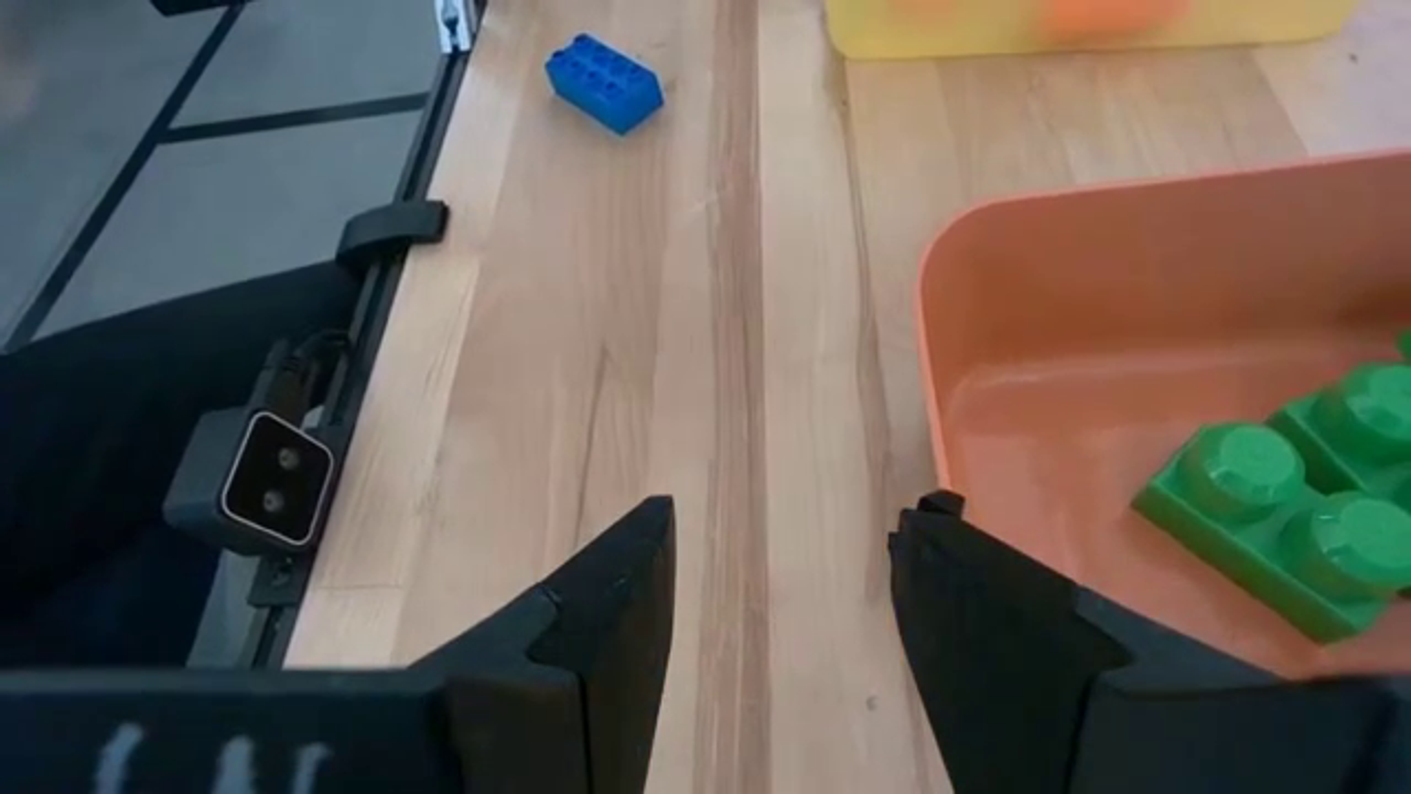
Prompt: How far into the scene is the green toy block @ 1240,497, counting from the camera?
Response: 20.0 cm

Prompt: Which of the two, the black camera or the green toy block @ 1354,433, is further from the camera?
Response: The black camera

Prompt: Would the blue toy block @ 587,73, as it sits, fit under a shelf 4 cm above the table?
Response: Yes

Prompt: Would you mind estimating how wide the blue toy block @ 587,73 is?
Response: 3.6 cm

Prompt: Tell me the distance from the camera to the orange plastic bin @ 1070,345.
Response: 26.2 cm

